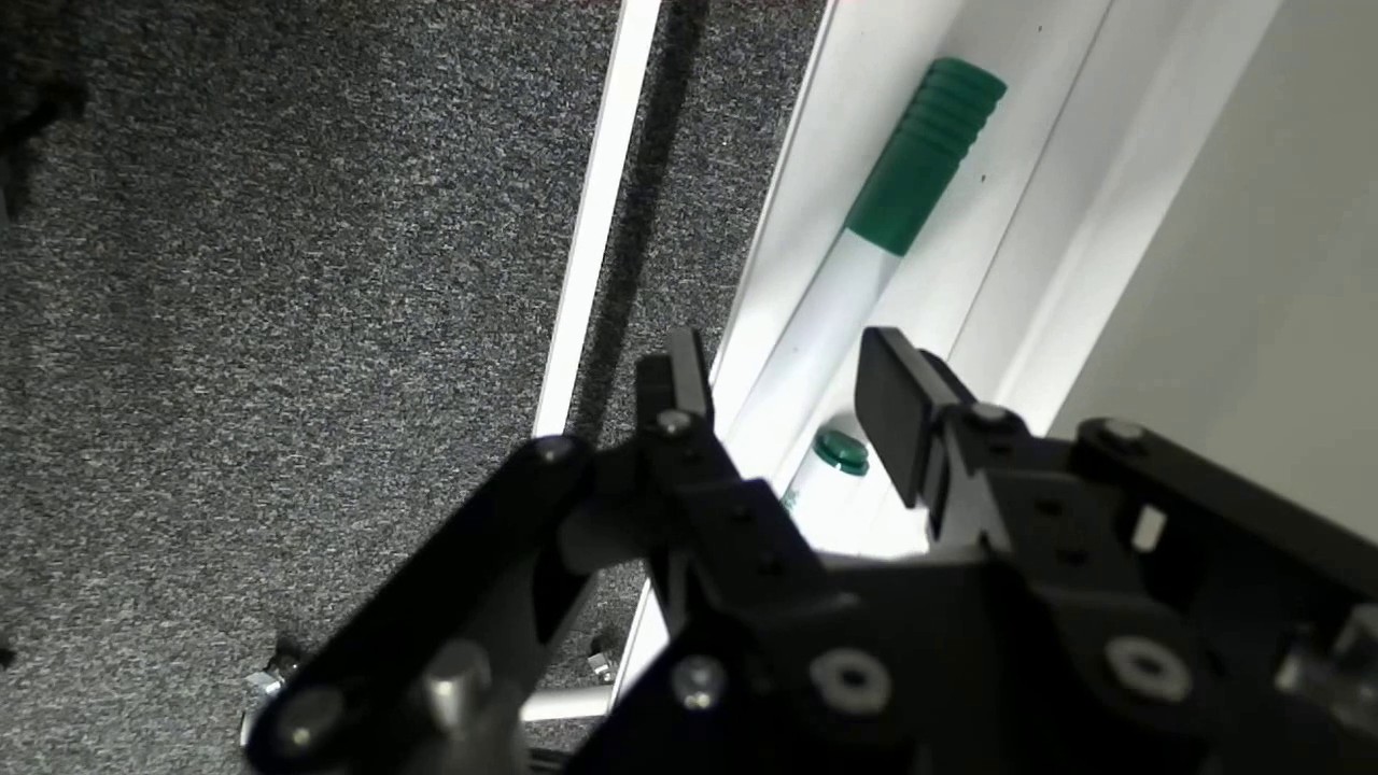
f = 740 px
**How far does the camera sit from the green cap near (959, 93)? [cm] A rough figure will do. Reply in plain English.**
The photo places the green cap near (959, 93) at a depth of 17 cm.

